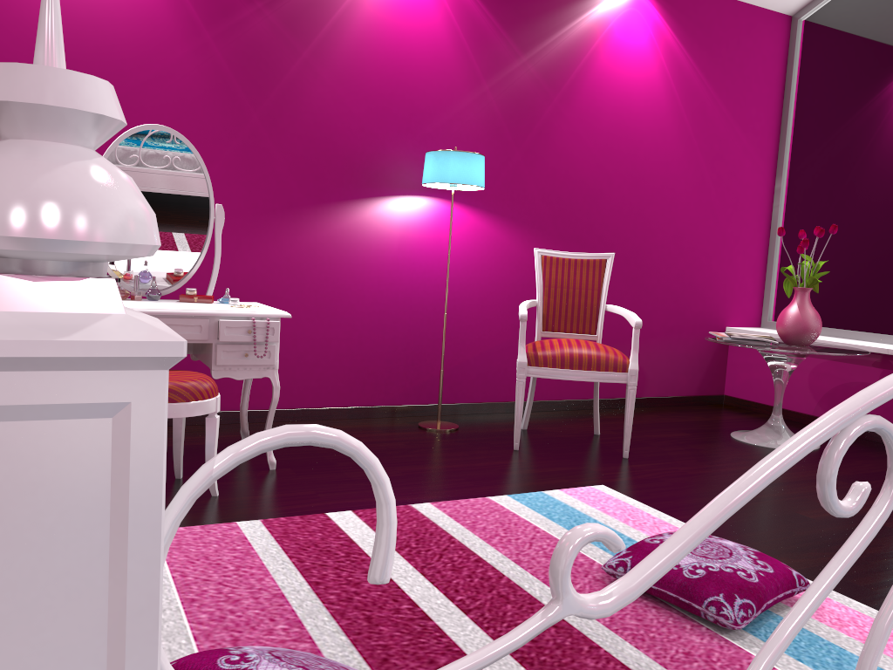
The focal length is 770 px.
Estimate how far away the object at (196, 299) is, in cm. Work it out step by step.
Endpoints: (179, 297), (213, 299)
Real size ≈ 13.5 cm
Size in pixels = √((213 - 179)² + (299 - 297)²) = 34 px
Depth = focal length × real size / size in pixels = 770 × 13.5 / 34 = 305.7 cm
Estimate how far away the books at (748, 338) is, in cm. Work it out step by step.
Endpoints: (728, 336), (777, 339)
Real size ≈ 25.3 cm
Size in pixels = √((777 - 728)² + (339 - 336)²) = 49 px
Depth = focal length × real size / size in pixels = 770 × 25.3 / 49 = 397.6 cm
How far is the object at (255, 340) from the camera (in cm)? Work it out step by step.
Endpoints: (266, 317), (266, 357)
Real size ≈ 14.2 cm
Size in pixels = 357 - 317 = 40 px
Depth = focal length × real size / size in pixels = 770 × 14.2 / 40 = 273.4 cm
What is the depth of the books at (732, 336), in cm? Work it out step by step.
Endpoints: (709, 334), (766, 339)
Real size ≈ 29.9 cm
Size in pixels = √((766 - 709)² + (339 - 334)²) = 57 px
Depth = focal length × real size / size in pixels = 770 × 29.9 / 57 = 403.9 cm
